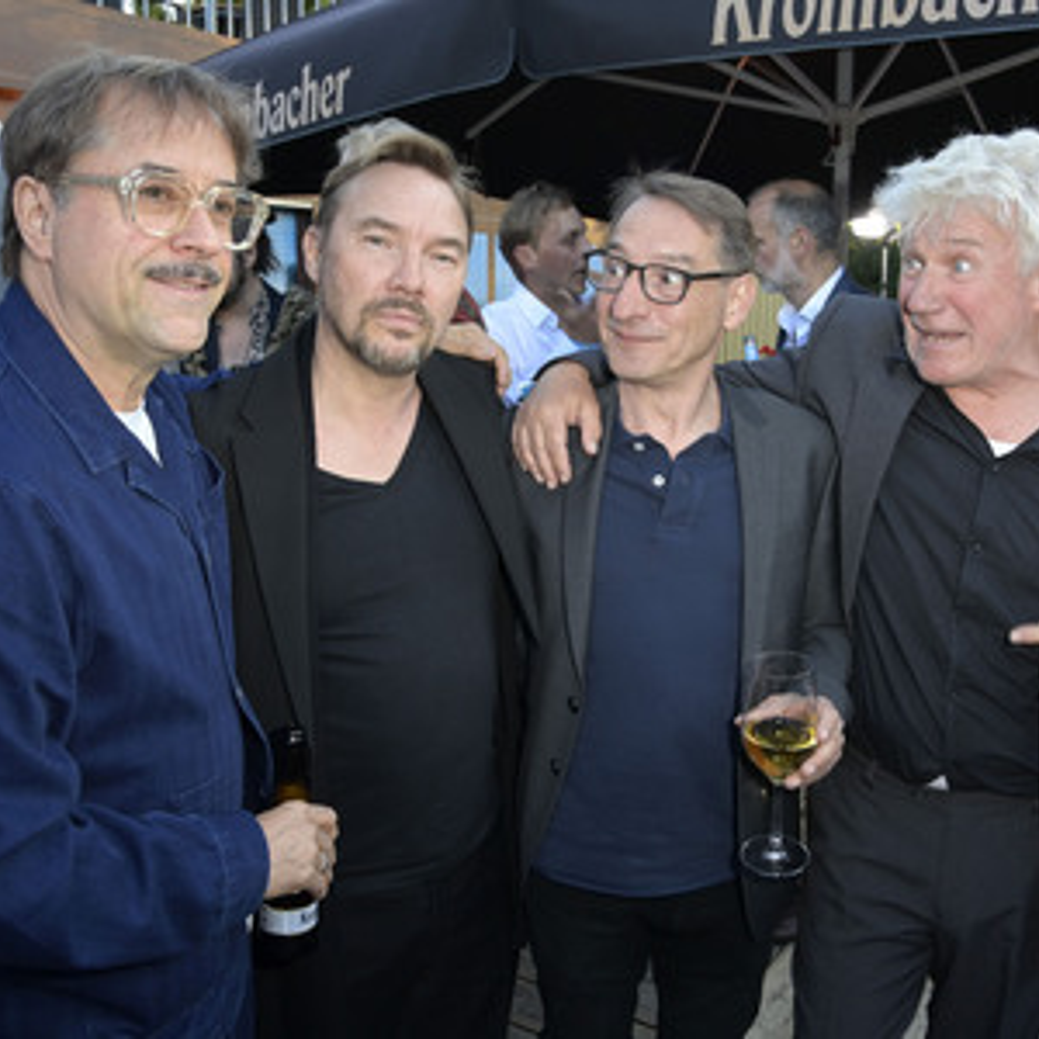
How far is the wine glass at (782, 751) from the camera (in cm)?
103.6
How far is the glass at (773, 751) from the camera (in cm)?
103.6
